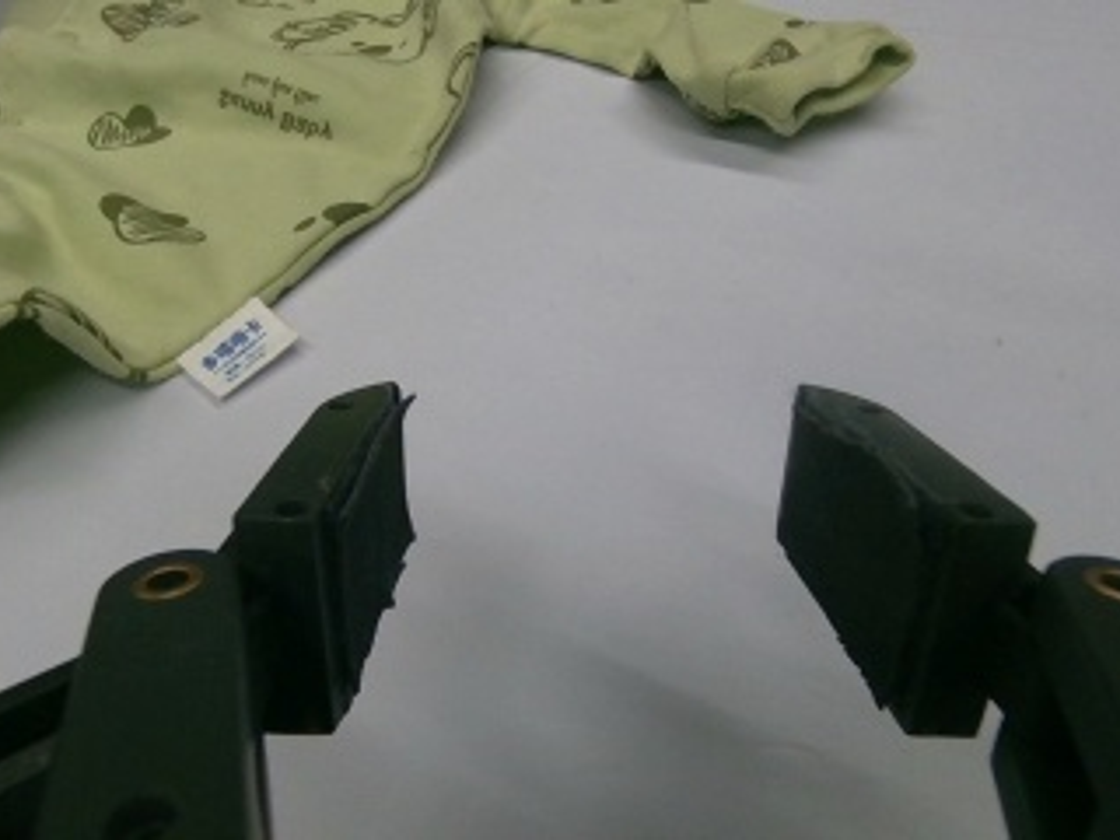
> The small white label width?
2.7cm.
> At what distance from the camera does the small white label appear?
18.9cm.
